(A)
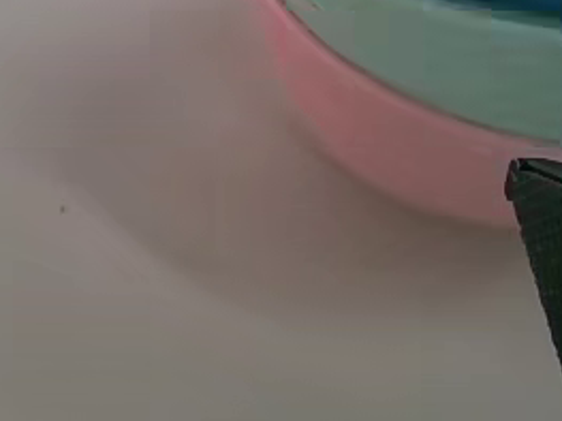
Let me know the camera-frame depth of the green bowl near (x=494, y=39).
Along the camera's viewing axis, the green bowl near (x=494, y=39) is 16.5 cm out.
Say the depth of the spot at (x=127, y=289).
The camera is separated from the spot at (x=127, y=289) by 20.7 cm.
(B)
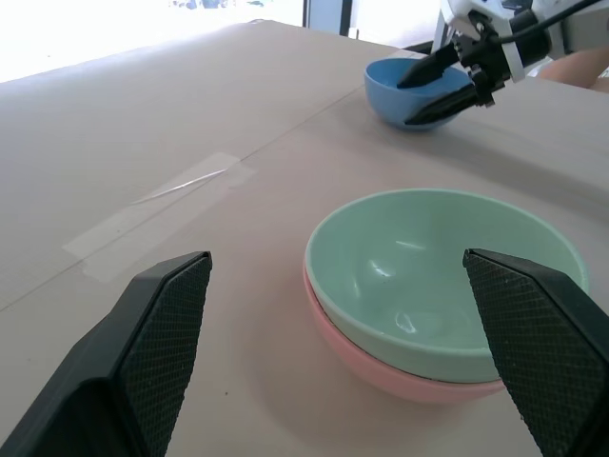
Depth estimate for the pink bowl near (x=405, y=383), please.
Along the camera's viewing axis, the pink bowl near (x=405, y=383) is 16.9 cm out.
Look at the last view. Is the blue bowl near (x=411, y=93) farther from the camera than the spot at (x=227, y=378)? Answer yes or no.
Yes.
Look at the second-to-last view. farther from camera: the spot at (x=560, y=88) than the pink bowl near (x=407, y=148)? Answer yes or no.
No.
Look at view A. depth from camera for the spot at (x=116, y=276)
In camera coordinates, the spot at (x=116, y=276) has a depth of 20.9 cm.
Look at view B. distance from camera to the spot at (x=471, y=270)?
The camera sees the spot at (x=471, y=270) at a depth of 10.0 cm.
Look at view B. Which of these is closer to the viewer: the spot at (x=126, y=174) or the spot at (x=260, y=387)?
Out of the spot at (x=126, y=174) and the spot at (x=260, y=387), closest to the camera is the spot at (x=260, y=387).
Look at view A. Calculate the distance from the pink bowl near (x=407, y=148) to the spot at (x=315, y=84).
The Euclidean distance from the pink bowl near (x=407, y=148) to the spot at (x=315, y=84) measures 2.7 cm.
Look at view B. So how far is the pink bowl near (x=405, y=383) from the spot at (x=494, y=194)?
The vector from the pink bowl near (x=405, y=383) to the spot at (x=494, y=194) has a length of 25.8 cm.
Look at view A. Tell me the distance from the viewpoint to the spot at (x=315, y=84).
Along the camera's viewing axis, the spot at (x=315, y=84) is 20.5 cm out.
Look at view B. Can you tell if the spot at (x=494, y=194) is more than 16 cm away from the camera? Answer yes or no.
Yes.
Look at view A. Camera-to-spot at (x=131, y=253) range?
Relative to the camera, the spot at (x=131, y=253) sits at a depth of 21.4 cm.
